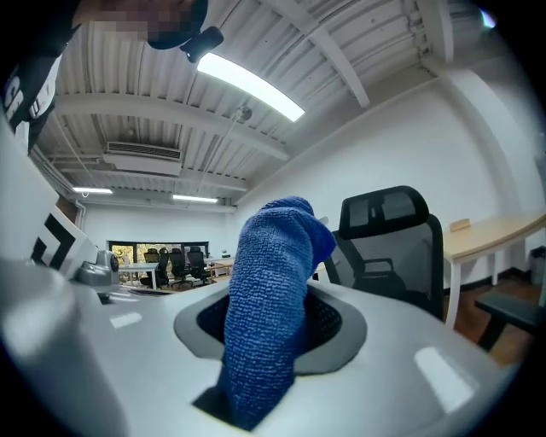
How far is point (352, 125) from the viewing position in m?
1.54

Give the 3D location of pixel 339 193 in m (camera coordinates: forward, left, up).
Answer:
(1.777, -1.053, 0.328)

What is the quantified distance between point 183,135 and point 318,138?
2408mm

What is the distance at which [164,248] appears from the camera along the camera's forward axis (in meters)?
2.45

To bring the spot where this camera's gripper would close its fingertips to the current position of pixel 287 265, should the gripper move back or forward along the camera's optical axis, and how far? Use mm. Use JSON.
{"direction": "back", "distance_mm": 42}

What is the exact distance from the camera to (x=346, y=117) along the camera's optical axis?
1.54 m

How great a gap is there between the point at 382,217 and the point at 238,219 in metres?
4.16

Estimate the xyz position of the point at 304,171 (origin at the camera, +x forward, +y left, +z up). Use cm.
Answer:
(228.4, -65.6, 82.2)

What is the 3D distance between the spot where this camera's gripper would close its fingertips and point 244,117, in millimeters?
1681

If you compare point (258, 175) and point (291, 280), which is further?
point (258, 175)

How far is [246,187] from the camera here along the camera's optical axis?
12.341 feet

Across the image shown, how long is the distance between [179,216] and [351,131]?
4.99 meters

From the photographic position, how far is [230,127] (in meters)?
1.59

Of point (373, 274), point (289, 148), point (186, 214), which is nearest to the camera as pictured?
point (373, 274)

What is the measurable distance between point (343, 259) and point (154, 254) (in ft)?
14.36

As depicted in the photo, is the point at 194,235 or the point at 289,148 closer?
the point at 289,148

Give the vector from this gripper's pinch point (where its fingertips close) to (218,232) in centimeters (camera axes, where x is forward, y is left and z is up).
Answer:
(444.6, 188.3, -59.5)

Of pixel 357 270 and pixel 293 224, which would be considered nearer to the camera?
pixel 293 224

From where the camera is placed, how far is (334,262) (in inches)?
18.19

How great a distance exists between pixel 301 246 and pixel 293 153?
2670 mm

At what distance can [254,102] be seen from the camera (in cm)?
156.1

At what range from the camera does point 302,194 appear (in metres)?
2.32

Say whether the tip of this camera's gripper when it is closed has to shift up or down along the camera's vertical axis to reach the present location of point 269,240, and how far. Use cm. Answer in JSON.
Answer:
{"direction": "up", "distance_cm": 3.8}

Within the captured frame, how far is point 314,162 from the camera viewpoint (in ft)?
6.97

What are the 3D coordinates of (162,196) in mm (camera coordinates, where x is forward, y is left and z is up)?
(3392, 3432, 588)

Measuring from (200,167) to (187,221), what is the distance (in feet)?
6.78

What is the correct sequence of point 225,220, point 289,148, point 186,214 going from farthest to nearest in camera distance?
point 225,220, point 186,214, point 289,148
